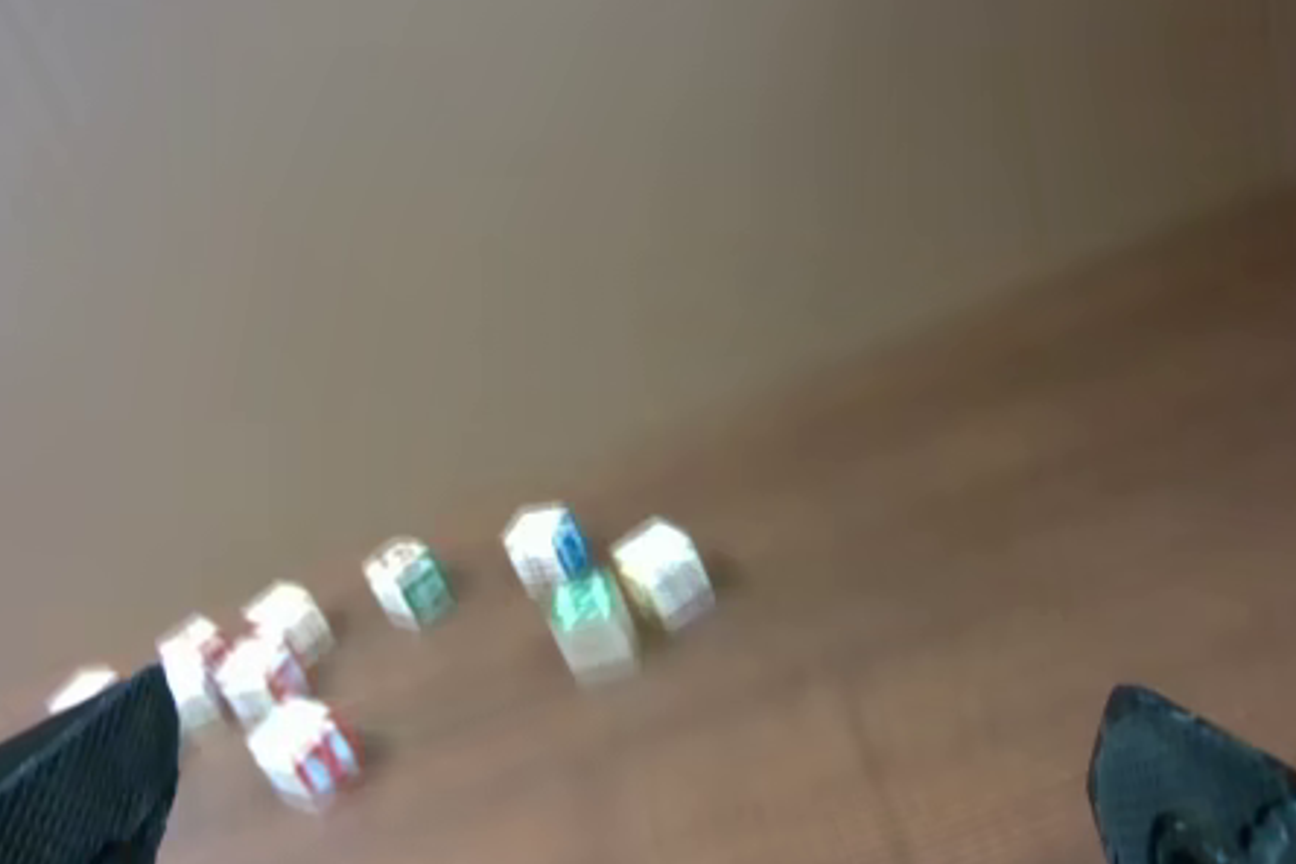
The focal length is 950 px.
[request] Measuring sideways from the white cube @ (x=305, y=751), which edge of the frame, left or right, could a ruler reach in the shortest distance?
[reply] left
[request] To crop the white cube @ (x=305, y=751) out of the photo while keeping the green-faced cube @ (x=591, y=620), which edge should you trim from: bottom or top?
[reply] bottom
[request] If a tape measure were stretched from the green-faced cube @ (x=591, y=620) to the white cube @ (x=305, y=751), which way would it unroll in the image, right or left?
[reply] left
